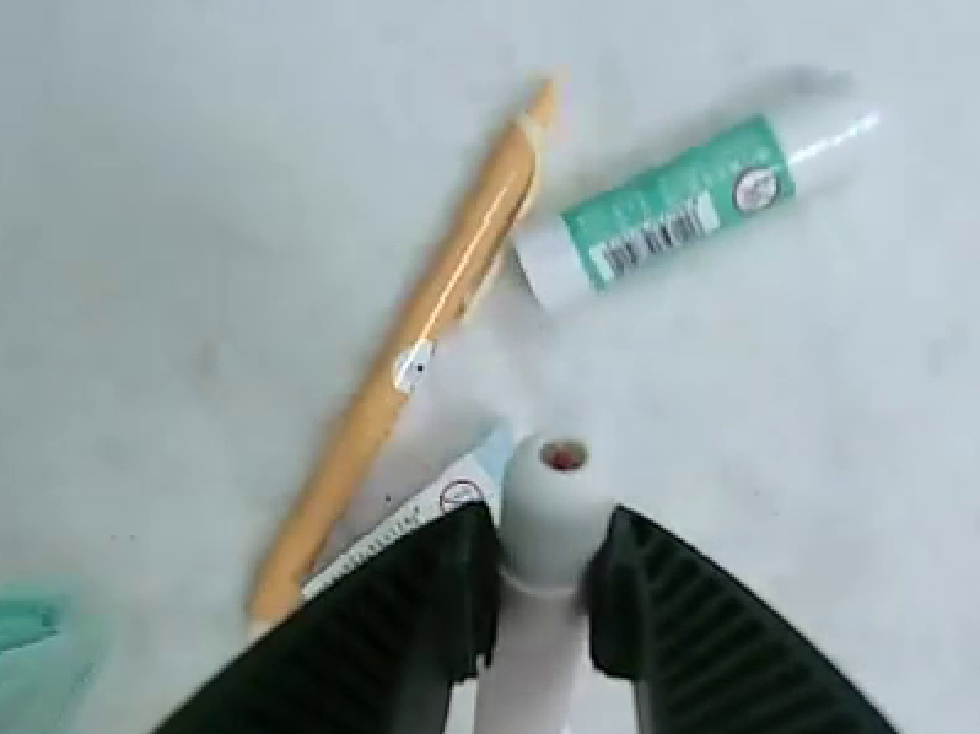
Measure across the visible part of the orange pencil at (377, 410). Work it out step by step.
Real size ≈ 14.5 cm
Endpoints: (260, 619), (557, 93)
Apparent size = √((557 − 260)² + (619 − 93)²) = 604 px
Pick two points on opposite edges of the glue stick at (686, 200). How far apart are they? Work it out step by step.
Real size ≈ 8.9 cm
Endpoints: (529, 284), (865, 106)
Apparent size = √((865 − 529)² + (284 − 106)²) = 380 px
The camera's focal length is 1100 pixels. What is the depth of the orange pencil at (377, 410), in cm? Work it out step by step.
Distance = focal length × real size ÷ apparent size = 1100 × 14.5 ÷ 604 = 26.4 cm
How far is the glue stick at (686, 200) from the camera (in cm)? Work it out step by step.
Distance = focal length × real size ÷ apparent size = 1100 × 8.9 ÷ 380 = 25.8 cm
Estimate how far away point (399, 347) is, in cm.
26.2
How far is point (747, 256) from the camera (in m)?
0.268
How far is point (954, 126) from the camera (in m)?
0.264
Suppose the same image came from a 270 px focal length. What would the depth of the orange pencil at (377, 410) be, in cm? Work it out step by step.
Distance = focal length × real size ÷ apparent size = 270 × 14.5 ÷ 604 = 6.5 cm
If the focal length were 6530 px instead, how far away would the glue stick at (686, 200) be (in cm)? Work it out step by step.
Distance = focal length × real size ÷ apparent size = 6530 × 8.9 ÷ 380 = 152.9 cm
